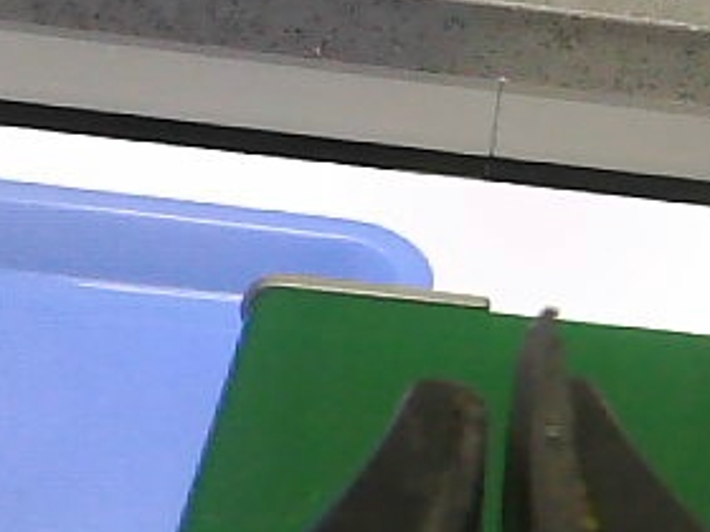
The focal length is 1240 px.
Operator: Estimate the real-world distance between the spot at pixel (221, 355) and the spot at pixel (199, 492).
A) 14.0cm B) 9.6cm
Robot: A)
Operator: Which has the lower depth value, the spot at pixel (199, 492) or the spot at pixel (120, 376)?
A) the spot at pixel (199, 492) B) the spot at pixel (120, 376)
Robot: A)
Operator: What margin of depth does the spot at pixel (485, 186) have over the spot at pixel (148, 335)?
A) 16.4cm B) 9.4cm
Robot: B)
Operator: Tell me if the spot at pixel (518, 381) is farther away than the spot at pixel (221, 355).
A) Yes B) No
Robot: B)
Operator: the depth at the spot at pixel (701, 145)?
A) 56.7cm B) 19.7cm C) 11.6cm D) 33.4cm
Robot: A)
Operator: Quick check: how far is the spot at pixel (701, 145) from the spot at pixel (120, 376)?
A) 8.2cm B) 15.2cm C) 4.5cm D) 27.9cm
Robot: D)
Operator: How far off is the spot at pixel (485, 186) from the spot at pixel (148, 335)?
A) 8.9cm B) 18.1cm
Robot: B)
